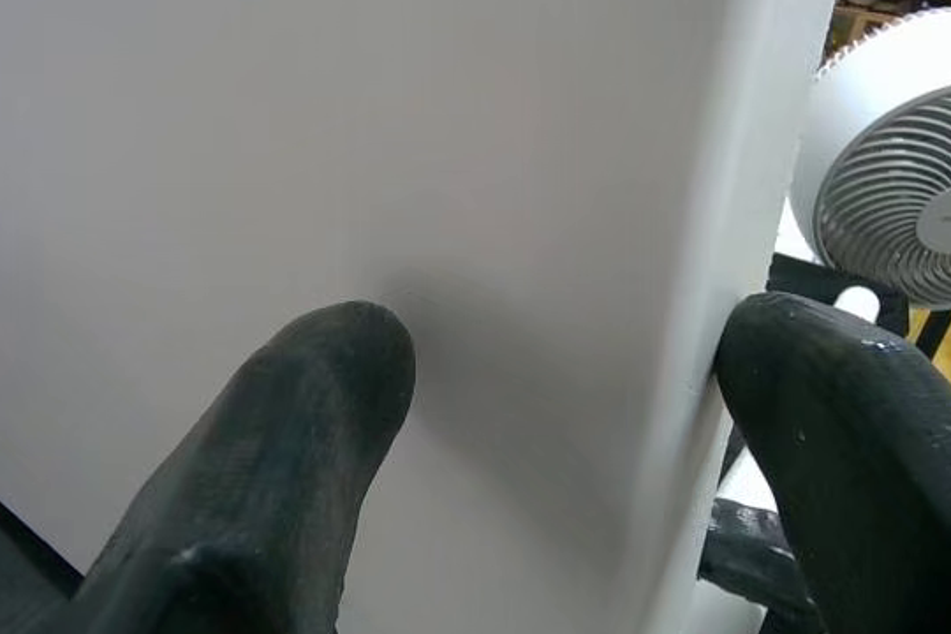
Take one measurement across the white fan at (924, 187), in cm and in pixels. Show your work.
Real span ≈ 24.2 cm
Endpoints: (924, 13), (924, 305)
Span in the image = 305 − 13 = 292 px
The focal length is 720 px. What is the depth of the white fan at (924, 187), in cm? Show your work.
Distance from the camera = focal length × real span ÷ span in the image = 720 × 24.2 ÷ 292 = 59.7 cm
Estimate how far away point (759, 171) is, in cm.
8.6
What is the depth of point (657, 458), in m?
0.10
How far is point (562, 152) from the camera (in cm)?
8.5
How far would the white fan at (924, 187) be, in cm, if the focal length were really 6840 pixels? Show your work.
Distance from the camera = focal length × real span ÷ span in the image = 6840 × 24.2 ÷ 292 = 566.9 cm
